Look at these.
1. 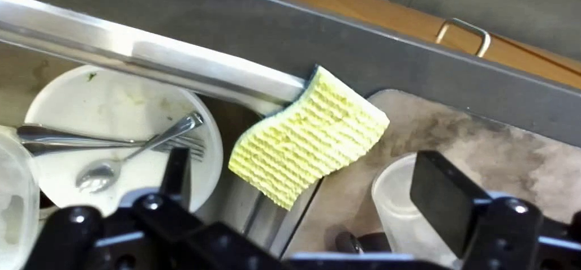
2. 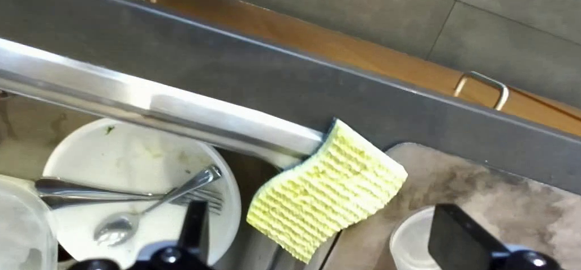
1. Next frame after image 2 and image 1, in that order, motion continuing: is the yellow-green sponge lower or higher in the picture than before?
higher
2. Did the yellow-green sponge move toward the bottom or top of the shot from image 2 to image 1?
top
